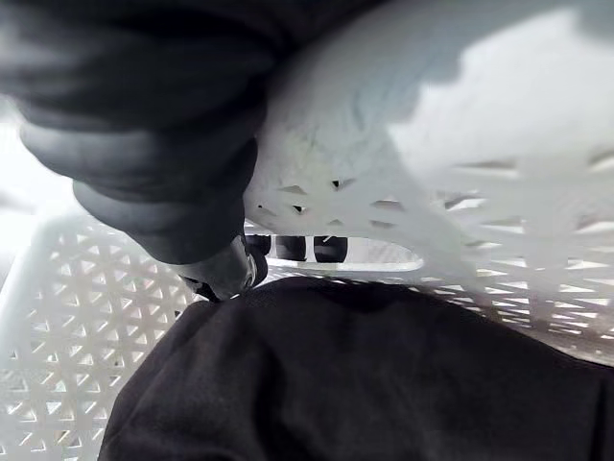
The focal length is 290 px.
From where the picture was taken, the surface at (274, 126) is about 2.5 in away.
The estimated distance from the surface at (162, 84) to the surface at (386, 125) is 1.4 in.
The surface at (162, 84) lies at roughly 1.7 in from the camera.
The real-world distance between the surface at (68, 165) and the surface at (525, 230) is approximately 3.9 in.
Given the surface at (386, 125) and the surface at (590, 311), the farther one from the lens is the surface at (590, 311).
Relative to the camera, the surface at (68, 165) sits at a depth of 2.2 in.
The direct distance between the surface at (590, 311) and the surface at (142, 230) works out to 5.7 in.
